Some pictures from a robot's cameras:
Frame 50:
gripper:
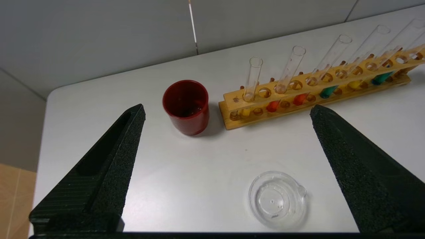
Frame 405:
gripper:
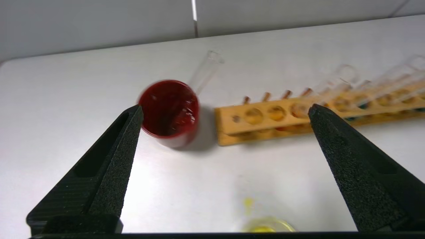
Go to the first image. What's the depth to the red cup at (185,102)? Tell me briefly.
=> Around 44.4 cm.
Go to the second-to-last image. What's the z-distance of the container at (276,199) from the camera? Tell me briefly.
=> Roughly 37.8 cm.
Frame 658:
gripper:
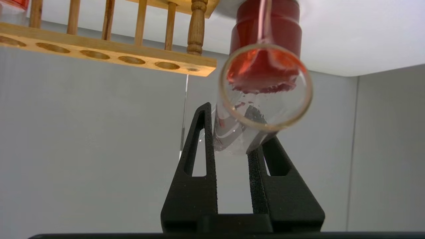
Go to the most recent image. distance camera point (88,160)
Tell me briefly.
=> The depth is 36.8 cm.
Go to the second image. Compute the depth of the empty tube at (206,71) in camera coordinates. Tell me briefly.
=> Around 39.2 cm.
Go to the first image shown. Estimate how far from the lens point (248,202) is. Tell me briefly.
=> Depth: 37.9 cm.
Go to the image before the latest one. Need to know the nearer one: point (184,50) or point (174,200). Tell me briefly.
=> Point (174,200).
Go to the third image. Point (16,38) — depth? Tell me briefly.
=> Estimated at 15.2 cm.
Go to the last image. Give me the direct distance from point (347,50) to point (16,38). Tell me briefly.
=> Just about 41.1 cm.
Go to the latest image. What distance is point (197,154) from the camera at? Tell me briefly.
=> The camera is 42.3 cm from point (197,154).
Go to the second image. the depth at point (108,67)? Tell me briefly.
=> It's roughly 39.8 cm from the lens.
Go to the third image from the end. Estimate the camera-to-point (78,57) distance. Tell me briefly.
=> The depth is 46.8 cm.
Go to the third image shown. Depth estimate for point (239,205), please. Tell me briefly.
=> Close to 44.9 cm.
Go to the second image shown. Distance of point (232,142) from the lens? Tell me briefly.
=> Point (232,142) sits about 33.8 cm away.
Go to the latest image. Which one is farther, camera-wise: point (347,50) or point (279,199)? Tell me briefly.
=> Point (347,50) sits farther back.
